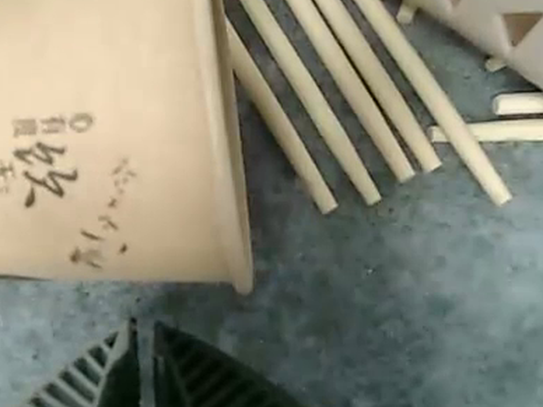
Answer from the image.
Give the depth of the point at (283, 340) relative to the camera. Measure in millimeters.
164 mm.
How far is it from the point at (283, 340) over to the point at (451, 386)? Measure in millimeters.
44 mm.
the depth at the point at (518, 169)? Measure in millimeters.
180 mm.
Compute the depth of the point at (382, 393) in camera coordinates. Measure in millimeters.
166 mm.
